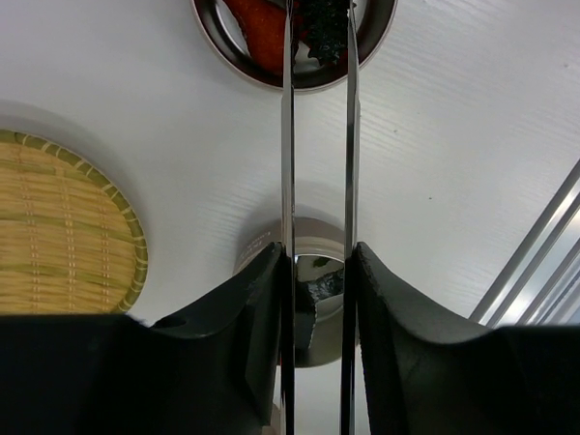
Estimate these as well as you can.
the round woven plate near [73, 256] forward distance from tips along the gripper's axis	0.074 m.
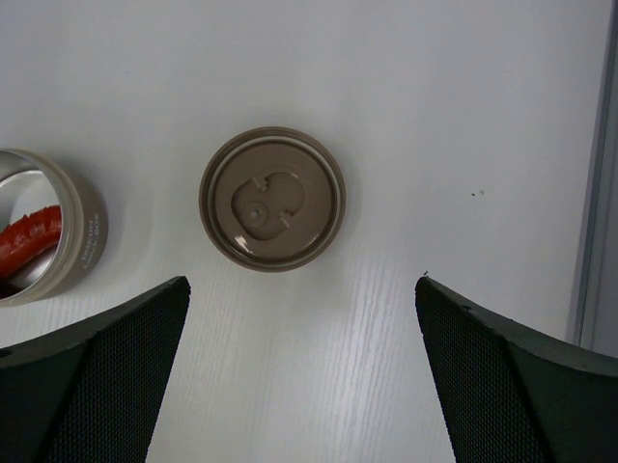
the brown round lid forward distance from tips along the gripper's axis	0.150 m.
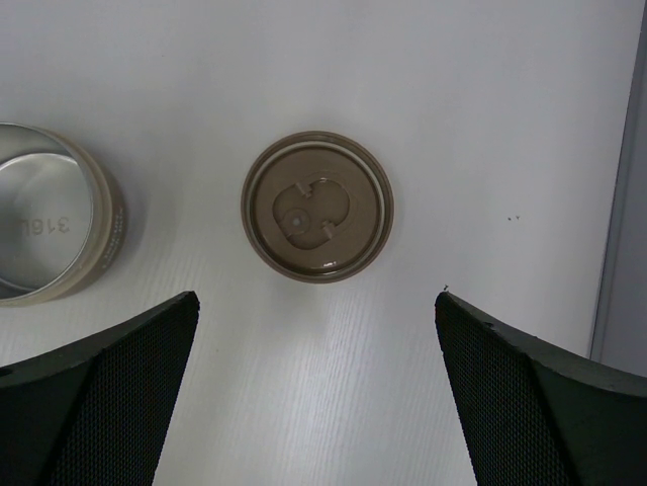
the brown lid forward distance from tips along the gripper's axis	0.146 m.
